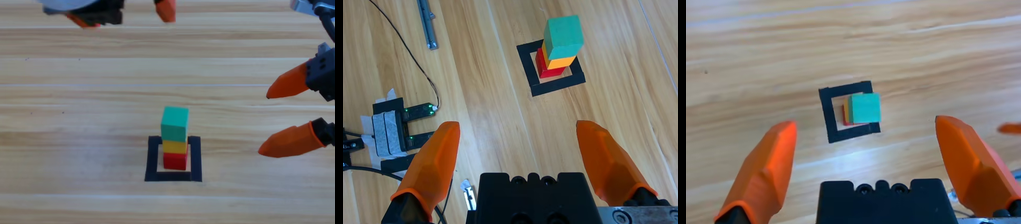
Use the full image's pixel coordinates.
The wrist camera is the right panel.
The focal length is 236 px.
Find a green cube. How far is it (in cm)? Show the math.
Pixel: (866, 107)
Edges: (849, 109), (880, 107)
Size in pixels = √((880 − 849)² + (109 − 107)²) = 31 px
Actual size ≈ 4.7 cm
Distance = focal length × actual size ÷ size in pixels = 236 × 4.7 ÷ 31 = 35.8 cm
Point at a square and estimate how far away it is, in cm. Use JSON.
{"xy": [826, 114], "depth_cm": 43.9}
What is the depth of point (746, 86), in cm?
42.0
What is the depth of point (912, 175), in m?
0.457
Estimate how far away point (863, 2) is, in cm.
46.5
